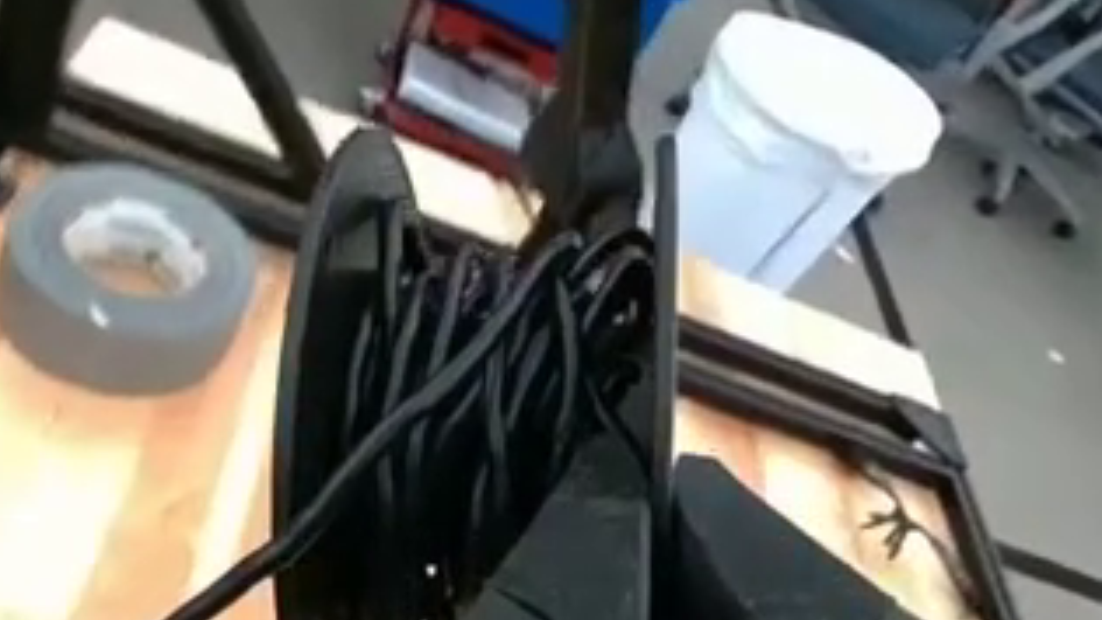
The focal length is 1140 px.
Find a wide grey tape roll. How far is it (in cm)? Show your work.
Pixel: (134, 302)
Edge pixels: (3, 241), (239, 319)
Size in the image = √((239 − 3)² + (319 − 241)²) = 249 px
Real size ≈ 12.5 cm
Depth = focal length × real size / size in the image = 1140 × 12.5 / 249 = 57.2 cm
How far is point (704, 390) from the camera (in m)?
0.84
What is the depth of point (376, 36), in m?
2.58
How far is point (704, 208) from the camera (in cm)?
203.8
